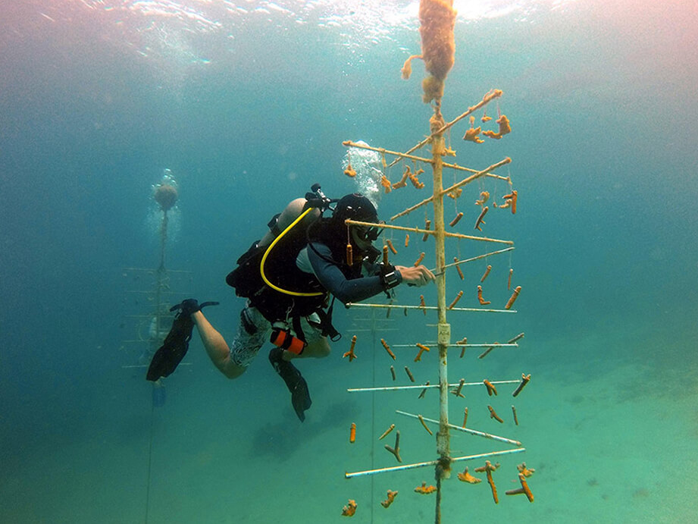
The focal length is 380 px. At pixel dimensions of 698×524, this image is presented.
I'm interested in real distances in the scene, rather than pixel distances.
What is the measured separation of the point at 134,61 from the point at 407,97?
2650cm

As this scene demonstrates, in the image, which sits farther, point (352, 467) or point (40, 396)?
point (40, 396)

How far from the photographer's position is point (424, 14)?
4705 mm

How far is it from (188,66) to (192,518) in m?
36.1

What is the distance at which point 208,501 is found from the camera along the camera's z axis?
63.1ft

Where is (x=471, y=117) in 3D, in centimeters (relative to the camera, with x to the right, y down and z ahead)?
(149, -176, 457)

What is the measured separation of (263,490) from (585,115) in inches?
2627

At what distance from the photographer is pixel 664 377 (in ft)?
81.3

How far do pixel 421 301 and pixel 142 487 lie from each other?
86.4ft

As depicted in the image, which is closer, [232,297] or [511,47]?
[511,47]

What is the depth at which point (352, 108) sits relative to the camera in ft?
150

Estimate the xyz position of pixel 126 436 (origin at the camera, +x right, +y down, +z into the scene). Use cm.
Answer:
(-1819, 1433, 3207)

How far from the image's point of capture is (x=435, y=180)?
480 centimetres

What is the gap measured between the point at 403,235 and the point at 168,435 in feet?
85.7

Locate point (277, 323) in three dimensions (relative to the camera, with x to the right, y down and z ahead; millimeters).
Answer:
(-1107, 953, 5959)

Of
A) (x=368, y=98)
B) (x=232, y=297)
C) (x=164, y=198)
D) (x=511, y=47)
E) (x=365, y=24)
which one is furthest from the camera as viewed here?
(x=232, y=297)

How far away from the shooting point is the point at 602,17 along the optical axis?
32328 mm

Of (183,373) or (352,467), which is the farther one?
(183,373)

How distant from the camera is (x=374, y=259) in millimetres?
5248

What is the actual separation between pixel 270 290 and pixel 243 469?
20860mm

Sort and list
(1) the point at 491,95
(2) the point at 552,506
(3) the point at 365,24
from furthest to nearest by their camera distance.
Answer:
(3) the point at 365,24, (2) the point at 552,506, (1) the point at 491,95

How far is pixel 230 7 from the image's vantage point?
87.9 feet

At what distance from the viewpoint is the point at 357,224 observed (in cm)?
430
